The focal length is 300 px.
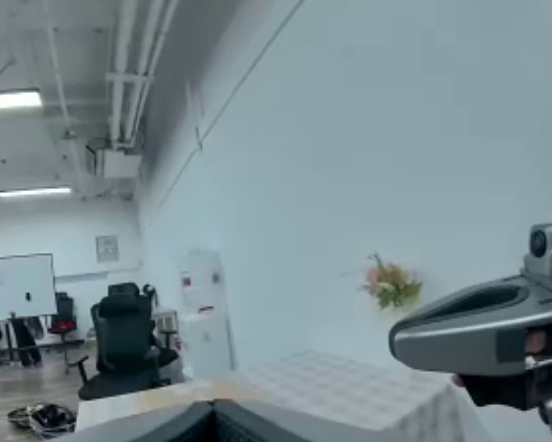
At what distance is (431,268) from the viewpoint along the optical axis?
792 millimetres

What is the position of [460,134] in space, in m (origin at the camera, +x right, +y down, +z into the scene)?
(0.464, -0.219, 0.717)

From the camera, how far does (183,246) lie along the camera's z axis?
283.7 centimetres

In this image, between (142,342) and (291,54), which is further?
(142,342)

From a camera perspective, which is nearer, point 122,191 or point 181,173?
point 181,173

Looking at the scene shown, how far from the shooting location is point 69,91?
9.472 feet

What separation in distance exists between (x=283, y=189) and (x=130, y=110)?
210.7 cm

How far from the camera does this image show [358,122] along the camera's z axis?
99.7cm

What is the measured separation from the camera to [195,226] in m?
2.46

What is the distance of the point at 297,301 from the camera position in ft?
4.29

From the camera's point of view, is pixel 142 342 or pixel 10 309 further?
pixel 10 309

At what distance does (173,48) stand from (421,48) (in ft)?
8.73

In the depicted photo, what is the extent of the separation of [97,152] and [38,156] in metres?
1.44

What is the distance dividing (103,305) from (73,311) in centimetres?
352.1

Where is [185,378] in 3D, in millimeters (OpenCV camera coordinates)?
(-610, 1125, 1856)

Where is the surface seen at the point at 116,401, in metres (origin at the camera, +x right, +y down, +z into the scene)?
(-0.466, 0.554, 0.709)

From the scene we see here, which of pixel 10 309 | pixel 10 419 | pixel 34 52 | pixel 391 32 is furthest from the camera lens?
pixel 10 309

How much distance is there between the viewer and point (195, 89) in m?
2.26

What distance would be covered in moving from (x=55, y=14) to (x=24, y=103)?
0.88m

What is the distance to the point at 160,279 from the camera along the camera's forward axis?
3994 mm

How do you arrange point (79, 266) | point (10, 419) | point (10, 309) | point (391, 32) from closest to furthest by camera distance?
point (391, 32), point (10, 419), point (10, 309), point (79, 266)

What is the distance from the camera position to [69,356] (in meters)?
3.79

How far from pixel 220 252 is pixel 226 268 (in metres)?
0.14
